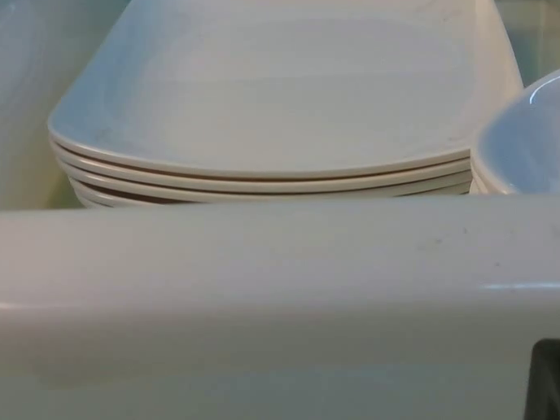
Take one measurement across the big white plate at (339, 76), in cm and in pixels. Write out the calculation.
True span ≈ 23.0 cm
Opposite edges: (76, 80), (517, 69)
Span in pixels = √((517 − 76)² + (80 − 69)²) = 441 px
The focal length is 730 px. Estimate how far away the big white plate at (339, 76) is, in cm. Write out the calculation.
Depth = focal length × true span ÷ span in pixels = 730 × 23.0 ÷ 441 = 38.1 cm
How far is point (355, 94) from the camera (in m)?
0.392
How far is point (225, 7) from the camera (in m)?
0.485
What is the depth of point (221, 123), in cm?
37.1
